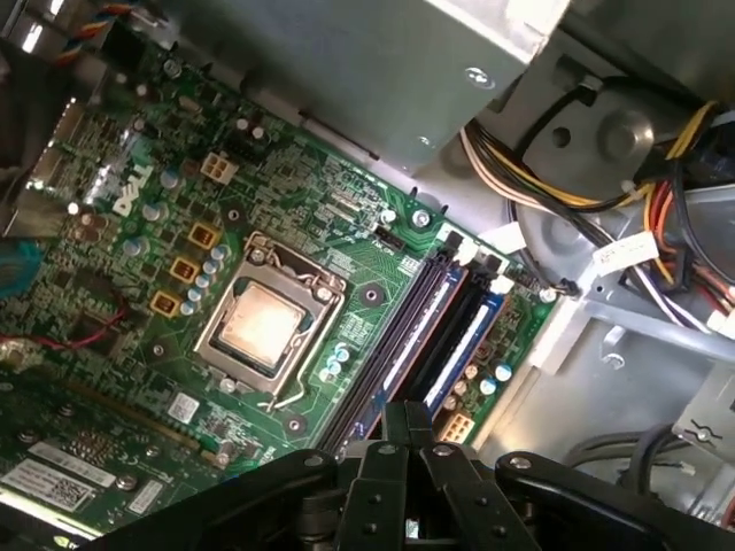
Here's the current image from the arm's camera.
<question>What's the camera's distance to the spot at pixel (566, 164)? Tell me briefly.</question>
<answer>Looks like 22.5 cm.</answer>
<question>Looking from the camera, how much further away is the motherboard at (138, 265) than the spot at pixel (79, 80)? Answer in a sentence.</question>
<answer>Depth difference is 4.3 cm.</answer>
